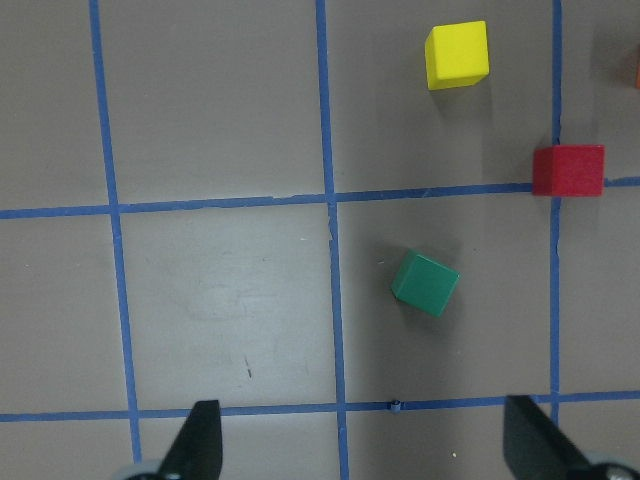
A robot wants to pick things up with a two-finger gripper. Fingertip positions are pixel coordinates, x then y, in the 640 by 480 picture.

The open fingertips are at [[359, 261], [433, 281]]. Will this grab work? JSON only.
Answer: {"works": false, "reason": "finger_hits_object"}

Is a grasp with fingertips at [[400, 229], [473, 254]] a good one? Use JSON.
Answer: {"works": false, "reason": "slips"}

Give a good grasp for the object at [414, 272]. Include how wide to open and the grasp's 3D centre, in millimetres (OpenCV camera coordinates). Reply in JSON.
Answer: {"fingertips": [[389, 301], [456, 263]], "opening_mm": 80, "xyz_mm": [106, 43, 488]}

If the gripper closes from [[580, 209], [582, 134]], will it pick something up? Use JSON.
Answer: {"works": true}

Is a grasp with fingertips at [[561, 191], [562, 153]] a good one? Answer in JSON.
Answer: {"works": false, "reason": "too_narrow"}

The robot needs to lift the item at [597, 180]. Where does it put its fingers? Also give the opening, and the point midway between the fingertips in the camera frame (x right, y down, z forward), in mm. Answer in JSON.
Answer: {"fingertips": [[561, 136], [562, 208]], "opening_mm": 73, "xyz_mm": [244, -71, 473]}

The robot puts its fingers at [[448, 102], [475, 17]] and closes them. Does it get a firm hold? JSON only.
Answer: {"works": true}

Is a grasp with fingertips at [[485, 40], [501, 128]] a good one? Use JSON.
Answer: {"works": false, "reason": "finger_hits_object"}

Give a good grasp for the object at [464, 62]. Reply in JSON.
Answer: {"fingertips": [[413, 62], [491, 46]]}

